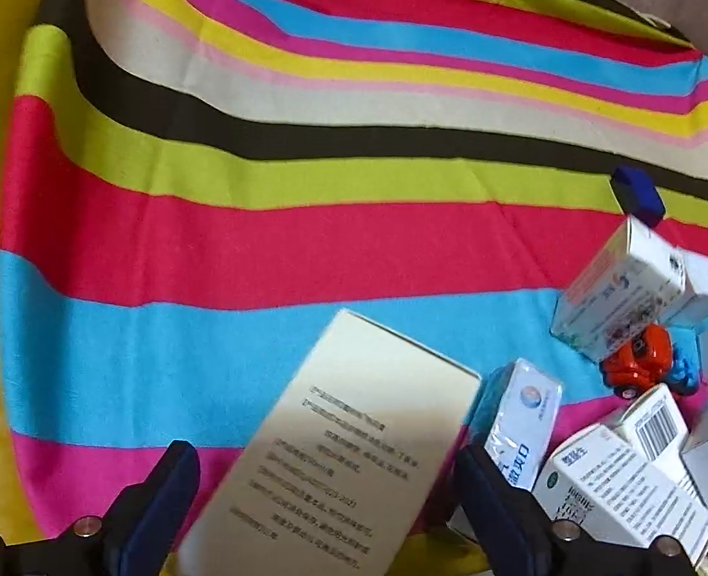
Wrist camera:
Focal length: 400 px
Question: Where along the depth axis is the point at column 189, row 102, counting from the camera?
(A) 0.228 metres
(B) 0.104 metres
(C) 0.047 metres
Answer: A

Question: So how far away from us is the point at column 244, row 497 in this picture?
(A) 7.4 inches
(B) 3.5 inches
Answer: B

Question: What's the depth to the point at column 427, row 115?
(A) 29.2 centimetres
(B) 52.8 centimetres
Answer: A

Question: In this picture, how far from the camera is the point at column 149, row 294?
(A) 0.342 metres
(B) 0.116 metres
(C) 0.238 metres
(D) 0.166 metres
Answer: D

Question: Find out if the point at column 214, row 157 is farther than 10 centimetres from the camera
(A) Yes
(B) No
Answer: A

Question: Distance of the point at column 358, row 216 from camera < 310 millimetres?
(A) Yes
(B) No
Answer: A

